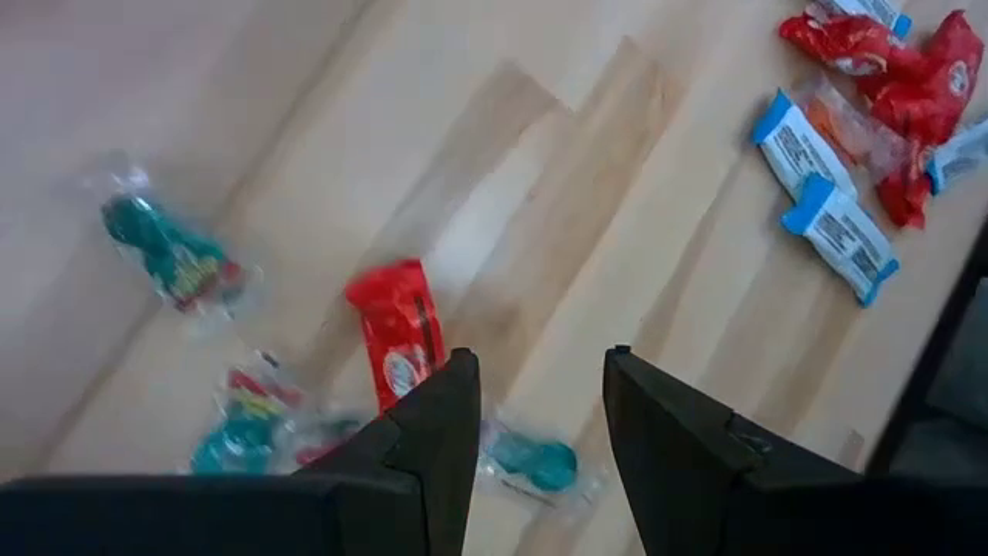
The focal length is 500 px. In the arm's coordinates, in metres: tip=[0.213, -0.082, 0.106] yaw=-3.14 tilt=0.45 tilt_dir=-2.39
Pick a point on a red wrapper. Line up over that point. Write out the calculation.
Red wrapper: pixel (389, 295)
Going straight down, the gripper lands at: (443, 318)
Gap right in the picture ≈ -0.022 m
Gap up in the picture ≈ 0.010 m
Picture right, in the arm's axes = (cos(yaw), sin(yaw)) = (cos(-3.14), sin(-3.14)) = (-1.000, -0.002)
Picture up, in the arm's axes = (-sin(yaw), cos(yaw)) = (0.002, -1.000)
Move = gap right × picture right + gap up × picture up = -0.022 × (-1.000, -0.002) + 0.010 × (0.002, -1.000) = (0.022, -0.010) m
Target = tip + move = (0.213, -0.082) + (0.022, -0.010) = (0.235, -0.092) m
Length of the move = √(0.022² + (-0.010)²) = 0.024 m
Lined up already (within 0.02 m)? 0.024 ≥ 0.02, so no
